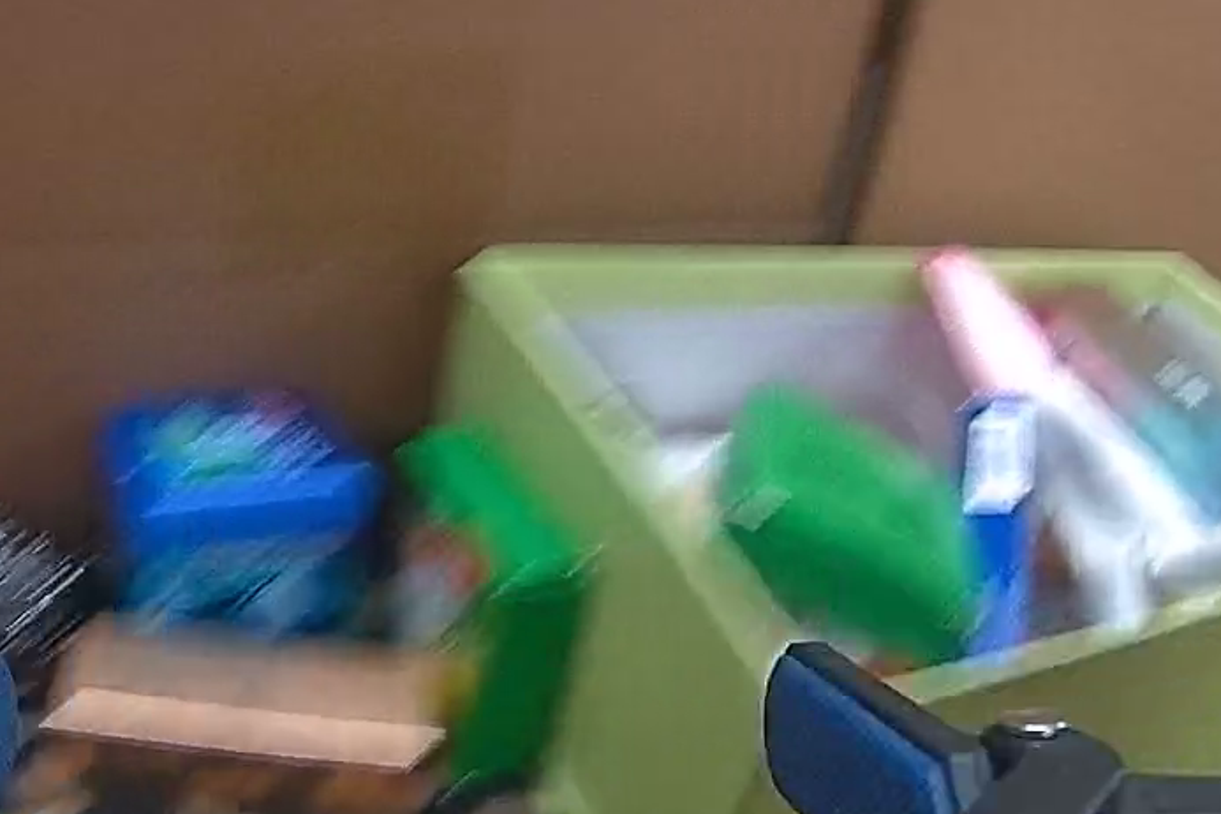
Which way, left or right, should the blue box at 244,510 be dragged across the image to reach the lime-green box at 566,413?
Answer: right
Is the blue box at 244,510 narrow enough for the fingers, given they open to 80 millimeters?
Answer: yes
